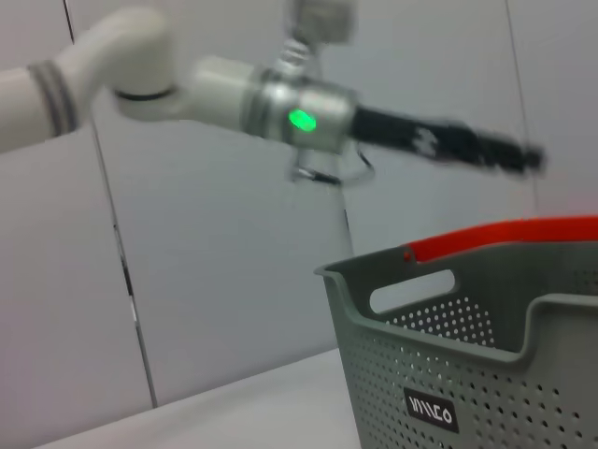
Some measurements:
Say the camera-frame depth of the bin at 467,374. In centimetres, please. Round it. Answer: Maybe 35 cm.
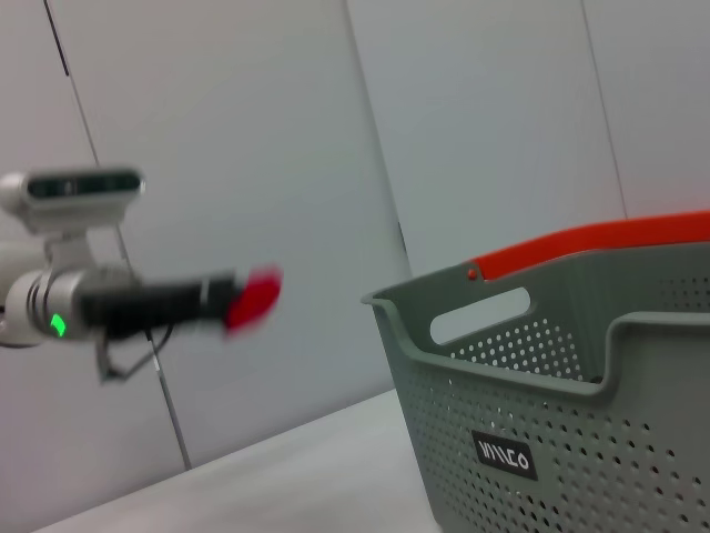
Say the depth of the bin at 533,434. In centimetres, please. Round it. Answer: Maybe 37 cm.
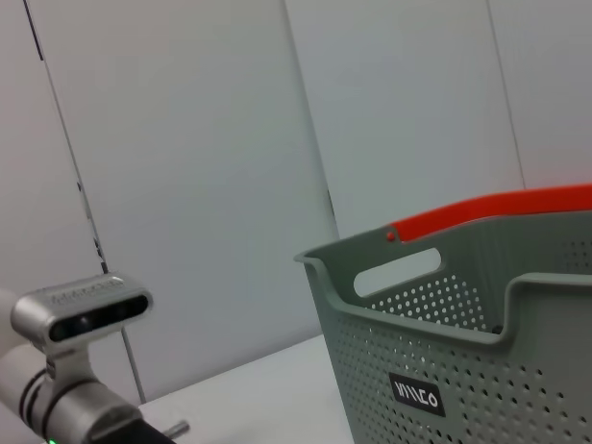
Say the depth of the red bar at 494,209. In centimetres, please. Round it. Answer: Maybe 62 cm.
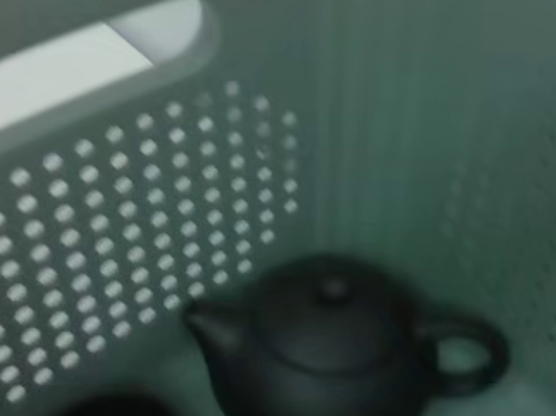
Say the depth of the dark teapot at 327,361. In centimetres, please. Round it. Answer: Maybe 35 cm.
